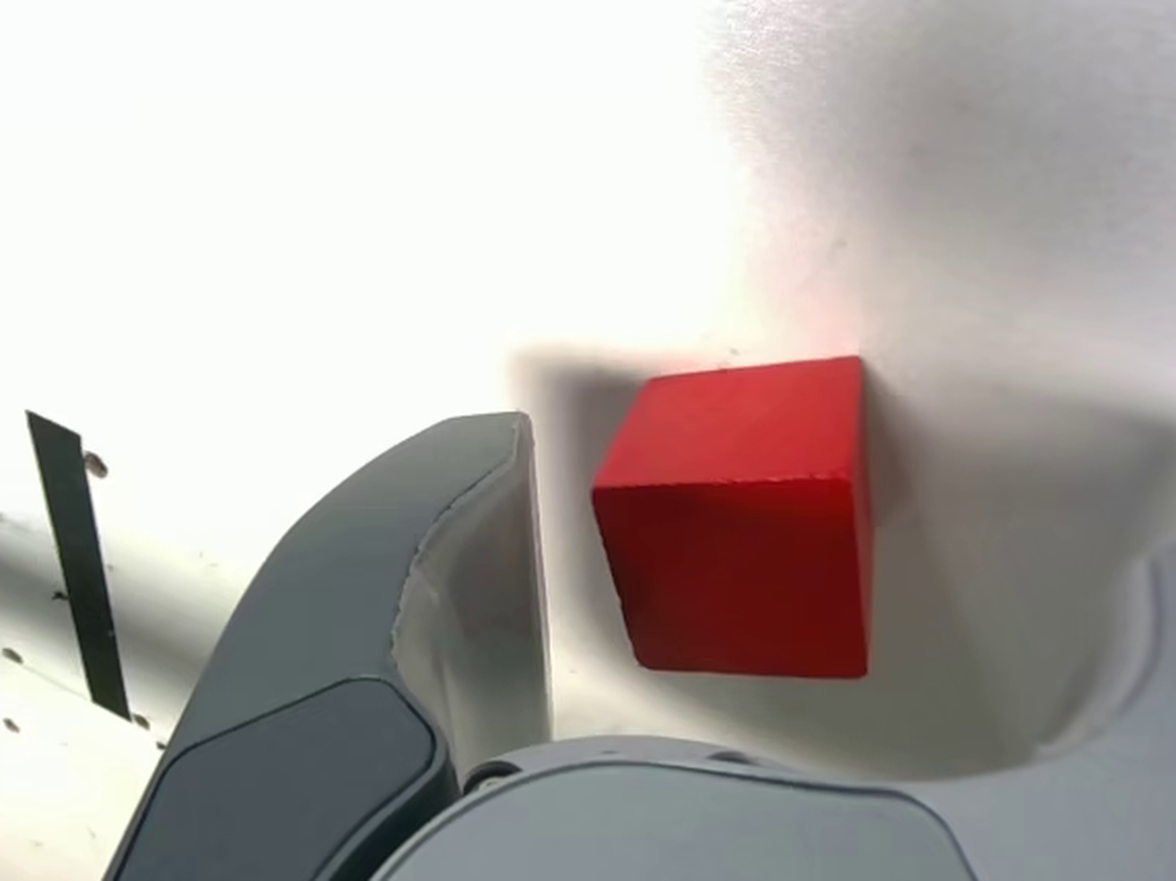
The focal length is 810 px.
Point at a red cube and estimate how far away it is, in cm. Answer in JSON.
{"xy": [732, 478], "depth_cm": 12.1}
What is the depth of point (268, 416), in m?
0.204
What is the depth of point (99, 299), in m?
0.202
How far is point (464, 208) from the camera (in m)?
0.154
